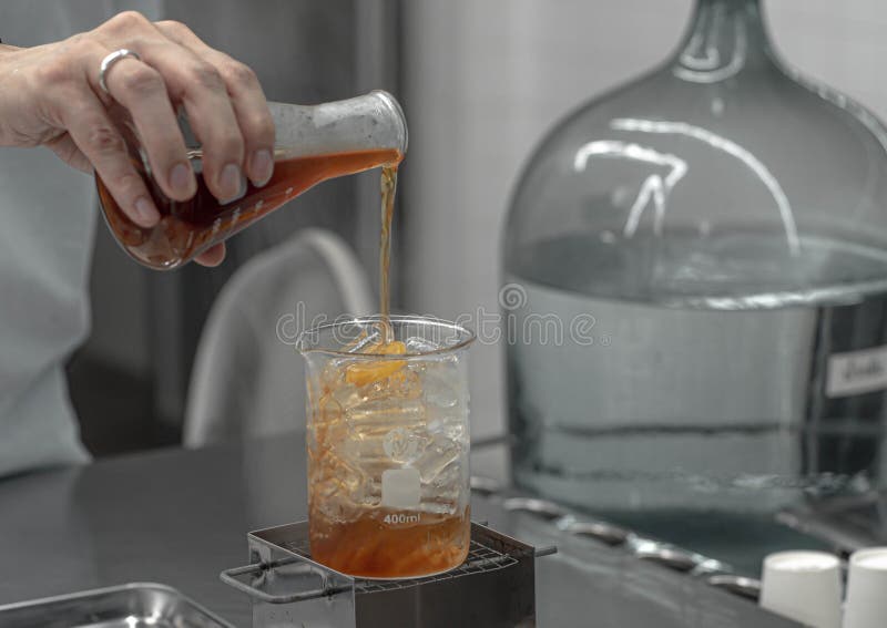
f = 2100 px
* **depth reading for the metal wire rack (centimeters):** 92.2
